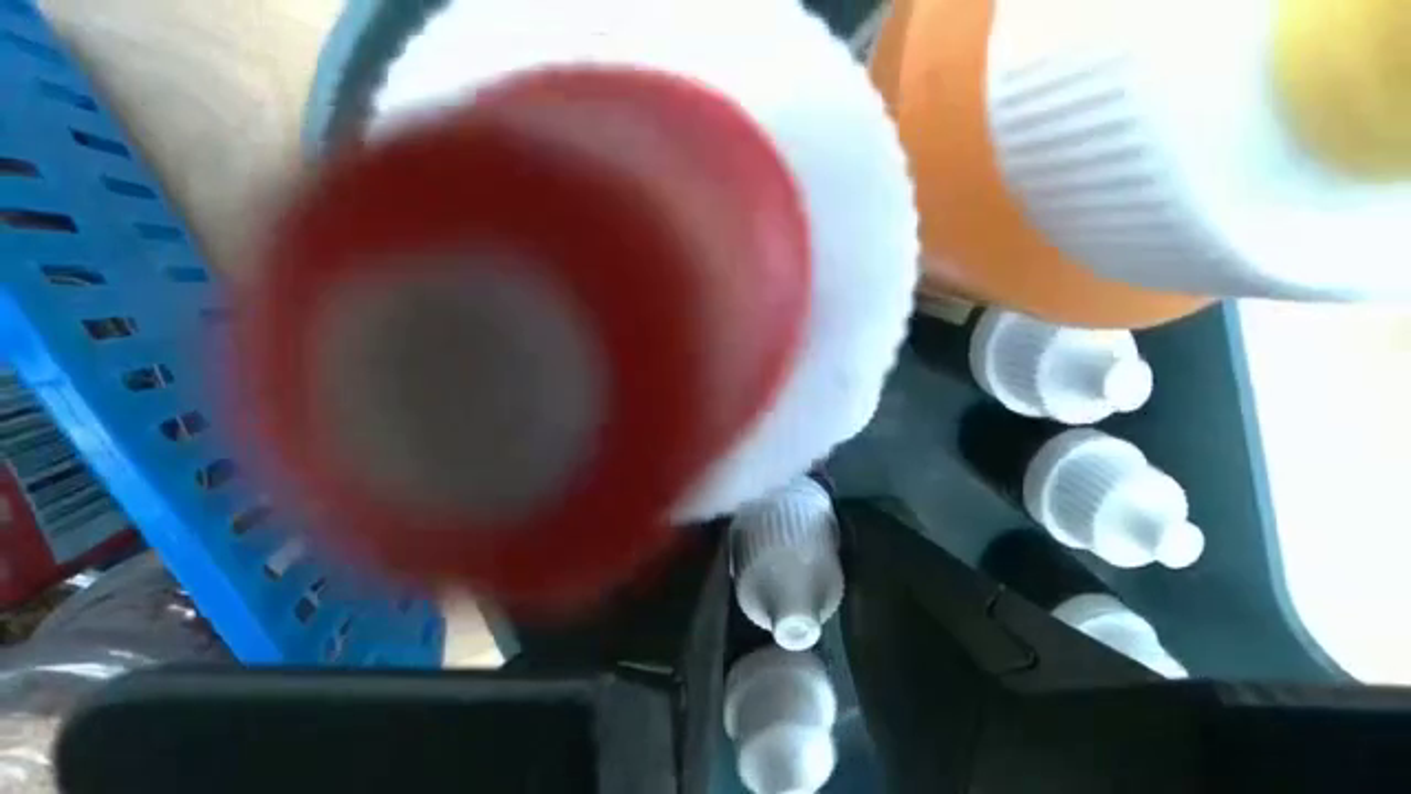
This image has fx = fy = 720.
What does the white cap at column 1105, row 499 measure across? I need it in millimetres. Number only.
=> 16
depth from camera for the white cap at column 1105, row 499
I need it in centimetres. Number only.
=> 10.0
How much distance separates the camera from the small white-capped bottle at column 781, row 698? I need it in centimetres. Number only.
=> 10.8
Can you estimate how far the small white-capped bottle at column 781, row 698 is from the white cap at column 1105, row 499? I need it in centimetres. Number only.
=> 5.5
